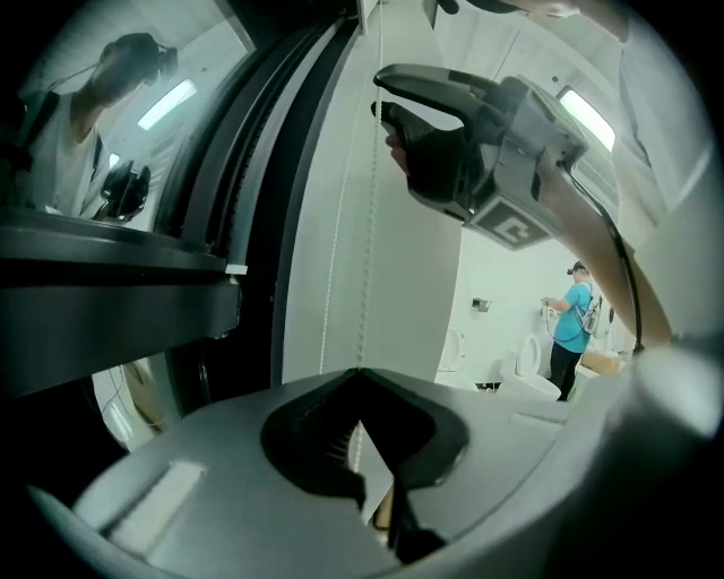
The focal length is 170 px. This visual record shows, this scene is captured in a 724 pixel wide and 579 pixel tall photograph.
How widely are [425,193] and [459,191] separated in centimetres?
3.2

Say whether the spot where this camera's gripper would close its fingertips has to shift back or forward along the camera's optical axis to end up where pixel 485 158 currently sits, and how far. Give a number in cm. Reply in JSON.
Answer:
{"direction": "back", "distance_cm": 2.5}

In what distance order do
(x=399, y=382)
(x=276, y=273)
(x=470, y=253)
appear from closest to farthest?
1. (x=399, y=382)
2. (x=276, y=273)
3. (x=470, y=253)

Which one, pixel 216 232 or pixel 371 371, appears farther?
pixel 216 232

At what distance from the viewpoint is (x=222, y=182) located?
0.150 meters

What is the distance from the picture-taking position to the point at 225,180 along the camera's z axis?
0.492 ft

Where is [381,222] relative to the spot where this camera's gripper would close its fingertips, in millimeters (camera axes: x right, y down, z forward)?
(21, -144, 115)

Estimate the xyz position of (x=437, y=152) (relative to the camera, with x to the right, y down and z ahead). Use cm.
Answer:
(6.6, -11.7, 11.7)

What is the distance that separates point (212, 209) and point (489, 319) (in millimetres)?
2435

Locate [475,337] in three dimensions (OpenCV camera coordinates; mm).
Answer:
(1396, 601, 1802)

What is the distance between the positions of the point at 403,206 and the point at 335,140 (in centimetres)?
15.5

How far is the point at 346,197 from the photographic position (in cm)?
22.4

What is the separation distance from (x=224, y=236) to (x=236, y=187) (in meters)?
0.060

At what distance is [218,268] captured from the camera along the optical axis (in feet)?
0.496

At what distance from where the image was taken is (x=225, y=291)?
0.166 meters

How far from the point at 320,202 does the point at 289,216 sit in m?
0.053

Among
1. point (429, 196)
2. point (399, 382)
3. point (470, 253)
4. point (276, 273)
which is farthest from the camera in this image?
point (470, 253)

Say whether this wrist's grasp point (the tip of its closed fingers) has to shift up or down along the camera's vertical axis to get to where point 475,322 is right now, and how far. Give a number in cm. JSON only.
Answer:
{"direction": "down", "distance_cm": 36.3}

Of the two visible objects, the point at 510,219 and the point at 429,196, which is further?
the point at 429,196

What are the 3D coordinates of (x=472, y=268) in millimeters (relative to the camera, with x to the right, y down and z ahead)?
(1310, -230, 1789)

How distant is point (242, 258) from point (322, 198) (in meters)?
0.135

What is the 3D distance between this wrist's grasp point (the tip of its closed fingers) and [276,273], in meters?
0.159

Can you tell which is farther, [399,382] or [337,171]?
[337,171]

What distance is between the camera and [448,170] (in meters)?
0.120

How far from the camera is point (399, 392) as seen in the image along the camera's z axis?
2.91 inches

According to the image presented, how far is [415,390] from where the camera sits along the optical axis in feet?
0.247

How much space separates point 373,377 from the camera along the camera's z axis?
9.2 cm
